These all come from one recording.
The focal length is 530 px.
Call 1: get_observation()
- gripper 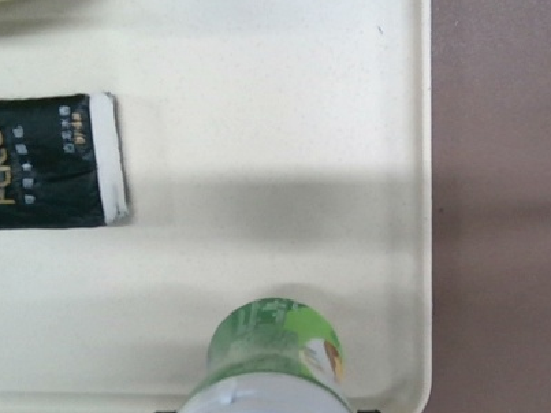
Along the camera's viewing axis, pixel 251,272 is 24.2 cm out.
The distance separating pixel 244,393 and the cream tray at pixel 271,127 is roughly 13.1 cm.
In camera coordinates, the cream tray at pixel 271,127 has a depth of 22.8 cm.
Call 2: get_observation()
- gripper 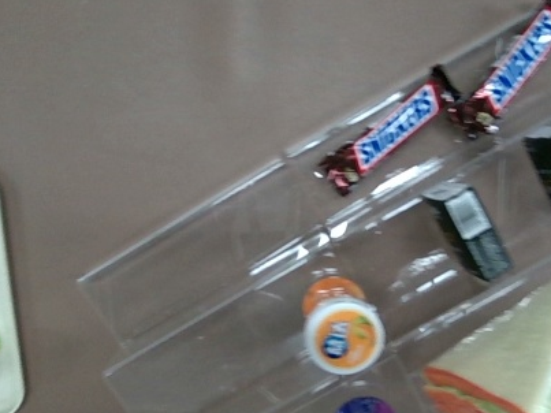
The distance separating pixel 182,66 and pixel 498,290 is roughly 35.0 cm.
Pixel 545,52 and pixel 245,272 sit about 34.6 cm from each other.
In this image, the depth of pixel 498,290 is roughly 40.4 cm.
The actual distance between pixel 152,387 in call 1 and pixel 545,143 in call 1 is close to 21.5 cm.
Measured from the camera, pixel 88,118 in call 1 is 21.4 cm away.
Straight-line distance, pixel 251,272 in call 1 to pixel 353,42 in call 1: 10.8 cm.
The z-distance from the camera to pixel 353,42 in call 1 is 21.6 cm.
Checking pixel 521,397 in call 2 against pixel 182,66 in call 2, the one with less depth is pixel 521,397 in call 2.
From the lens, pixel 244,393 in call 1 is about 12.3 cm away.
